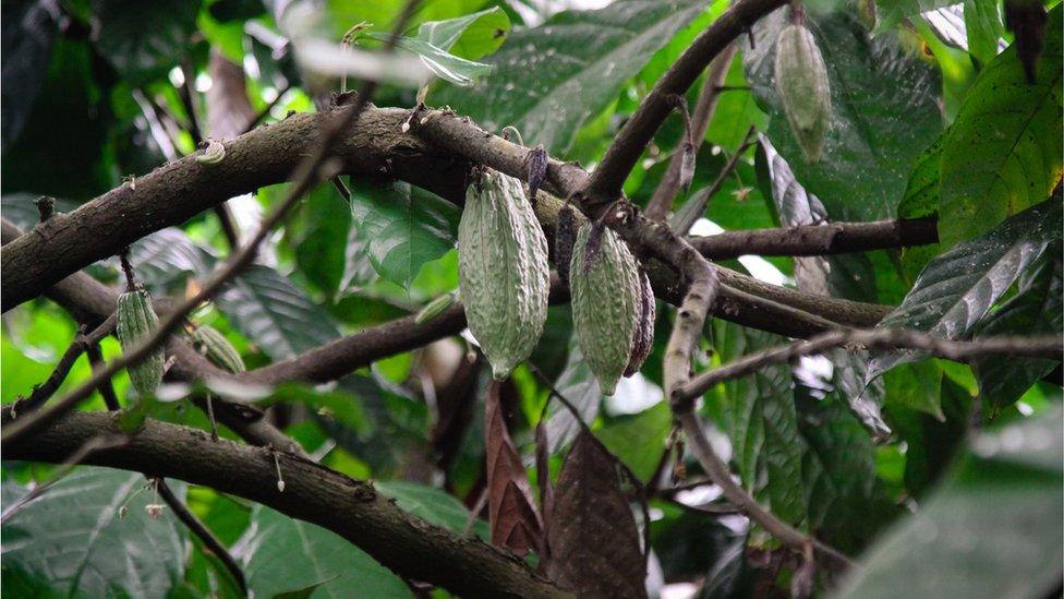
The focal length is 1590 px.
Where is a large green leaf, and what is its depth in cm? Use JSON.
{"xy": [858, 117], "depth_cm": 138.9}
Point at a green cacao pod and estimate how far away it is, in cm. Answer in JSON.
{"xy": [502, 271], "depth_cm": 109.0}
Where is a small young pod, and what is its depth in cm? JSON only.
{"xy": [135, 334], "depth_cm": 119.8}
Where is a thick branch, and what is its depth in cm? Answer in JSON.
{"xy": [819, 239], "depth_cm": 133.6}
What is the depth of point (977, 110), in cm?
121.3
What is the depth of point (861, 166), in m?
1.364
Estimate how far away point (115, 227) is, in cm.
117.9
